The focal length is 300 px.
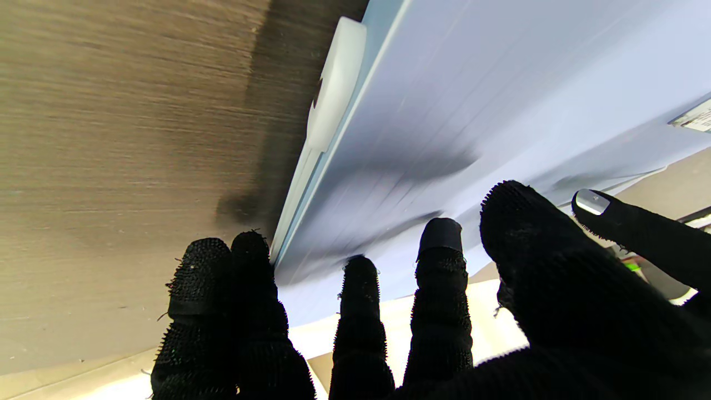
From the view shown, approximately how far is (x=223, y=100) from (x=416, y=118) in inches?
2.10

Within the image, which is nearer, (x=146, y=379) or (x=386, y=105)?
(x=386, y=105)

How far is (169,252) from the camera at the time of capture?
153 mm

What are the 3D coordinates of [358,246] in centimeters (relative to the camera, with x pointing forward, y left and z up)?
(14.3, -0.4, -2.2)

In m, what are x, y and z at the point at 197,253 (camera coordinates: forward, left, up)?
(0.097, 0.049, -0.017)

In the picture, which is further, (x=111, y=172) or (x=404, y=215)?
(x=404, y=215)

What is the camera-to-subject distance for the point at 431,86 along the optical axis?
76 millimetres

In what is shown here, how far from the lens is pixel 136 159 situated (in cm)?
9.3

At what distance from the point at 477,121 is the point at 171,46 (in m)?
0.084

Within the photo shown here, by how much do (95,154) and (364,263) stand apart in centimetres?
11.3

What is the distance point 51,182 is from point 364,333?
0.392 ft

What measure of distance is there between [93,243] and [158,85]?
95 mm

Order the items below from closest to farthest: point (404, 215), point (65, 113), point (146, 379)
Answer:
point (65, 113) → point (404, 215) → point (146, 379)

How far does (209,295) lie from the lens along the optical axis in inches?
3.68

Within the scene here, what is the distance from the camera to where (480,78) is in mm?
78

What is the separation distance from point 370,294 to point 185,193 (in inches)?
3.48

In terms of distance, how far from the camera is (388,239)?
0.149 meters

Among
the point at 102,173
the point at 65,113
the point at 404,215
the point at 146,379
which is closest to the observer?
the point at 65,113

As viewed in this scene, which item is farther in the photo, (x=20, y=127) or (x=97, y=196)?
(x=97, y=196)

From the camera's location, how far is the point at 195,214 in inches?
5.10

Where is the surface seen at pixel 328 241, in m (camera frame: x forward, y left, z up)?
(0.127, 0.009, -0.018)

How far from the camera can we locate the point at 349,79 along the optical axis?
0.071 m

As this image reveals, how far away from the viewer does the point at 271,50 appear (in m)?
0.074
